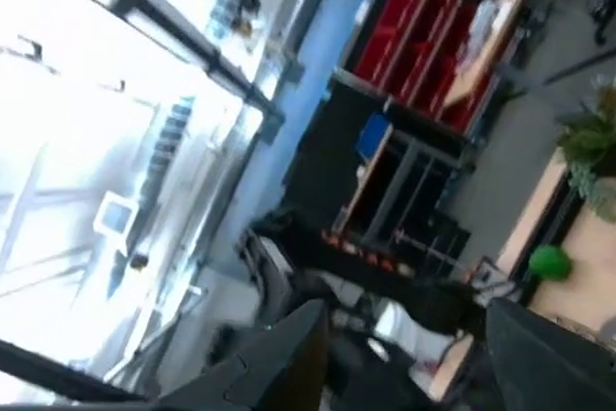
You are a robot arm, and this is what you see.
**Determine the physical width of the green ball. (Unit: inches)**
~2.2 in

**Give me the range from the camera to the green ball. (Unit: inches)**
~24.1 in

